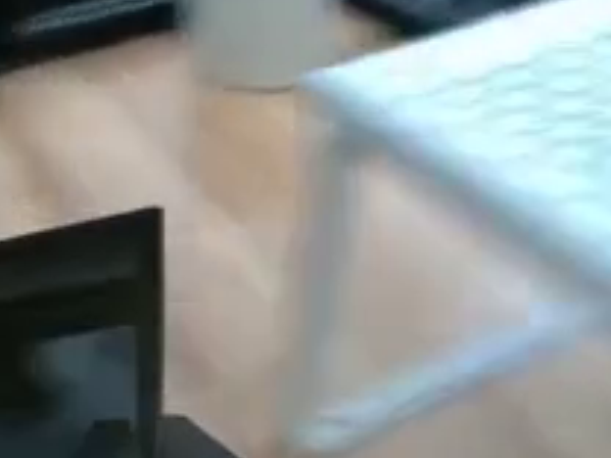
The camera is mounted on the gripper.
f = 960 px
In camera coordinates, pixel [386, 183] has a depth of 47 cm.
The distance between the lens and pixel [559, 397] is 37 cm.
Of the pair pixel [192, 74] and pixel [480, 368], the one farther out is pixel [192, 74].
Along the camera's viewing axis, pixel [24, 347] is 13 cm out.
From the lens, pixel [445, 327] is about 39 cm away.
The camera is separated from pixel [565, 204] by 21 cm.
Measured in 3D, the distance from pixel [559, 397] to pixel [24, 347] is 27 cm.
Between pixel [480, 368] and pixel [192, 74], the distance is 24 cm.
